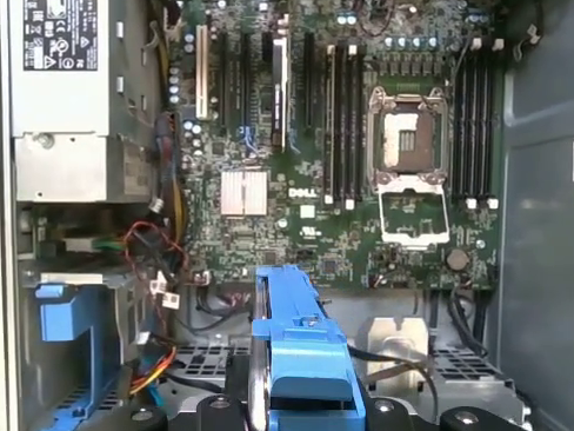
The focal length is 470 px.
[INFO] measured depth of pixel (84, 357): 40.8 centimetres.
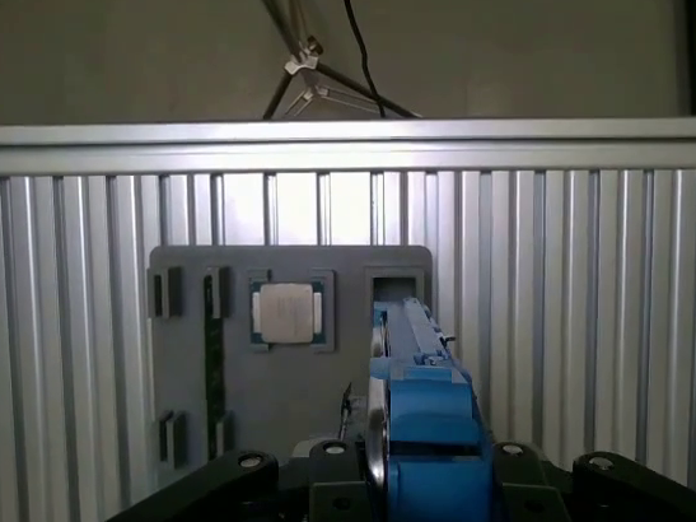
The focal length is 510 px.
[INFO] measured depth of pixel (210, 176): 37.6 centimetres.
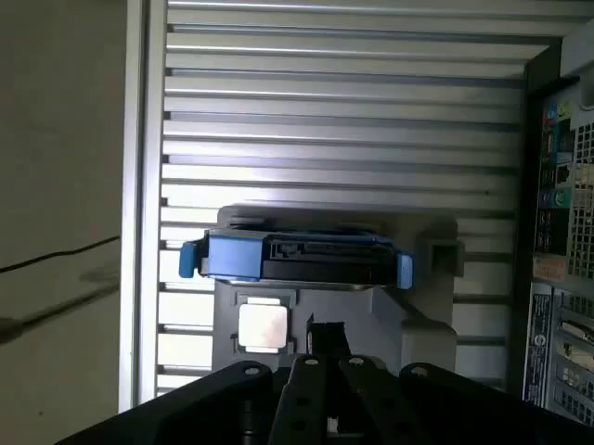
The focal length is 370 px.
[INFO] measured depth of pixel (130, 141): 33.6 centimetres.
